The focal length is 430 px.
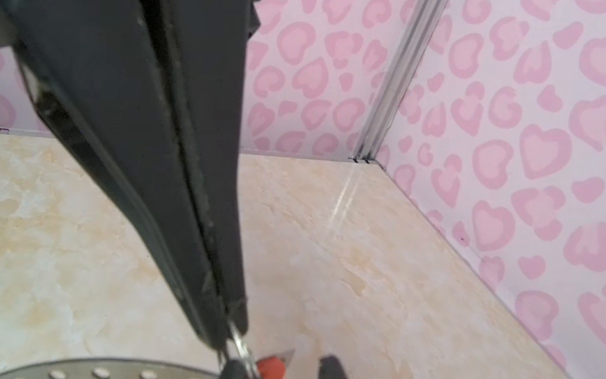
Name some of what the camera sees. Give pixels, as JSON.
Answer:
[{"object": "red-tagged key", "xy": [276, 369]}]

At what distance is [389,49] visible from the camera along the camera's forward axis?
80.3cm

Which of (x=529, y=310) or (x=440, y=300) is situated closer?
(x=440, y=300)

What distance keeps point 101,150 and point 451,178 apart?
725mm

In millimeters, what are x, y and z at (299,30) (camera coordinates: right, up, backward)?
(-7, 255, -709)

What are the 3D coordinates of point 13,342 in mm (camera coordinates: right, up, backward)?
(-231, -111, -344)

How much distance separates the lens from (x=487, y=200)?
688 millimetres

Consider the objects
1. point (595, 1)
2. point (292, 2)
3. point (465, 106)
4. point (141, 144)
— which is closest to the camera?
point (141, 144)

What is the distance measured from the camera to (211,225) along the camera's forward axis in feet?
0.300

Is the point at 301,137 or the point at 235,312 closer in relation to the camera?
the point at 235,312

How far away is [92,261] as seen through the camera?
0.430 m

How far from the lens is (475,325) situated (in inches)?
22.56

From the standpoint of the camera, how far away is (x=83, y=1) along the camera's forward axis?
0.069 metres

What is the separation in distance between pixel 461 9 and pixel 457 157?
0.787ft

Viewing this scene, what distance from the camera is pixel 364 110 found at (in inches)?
33.87

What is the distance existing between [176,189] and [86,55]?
29mm

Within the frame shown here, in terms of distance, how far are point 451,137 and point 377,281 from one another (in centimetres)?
30.7

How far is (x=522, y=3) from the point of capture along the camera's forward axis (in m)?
0.639
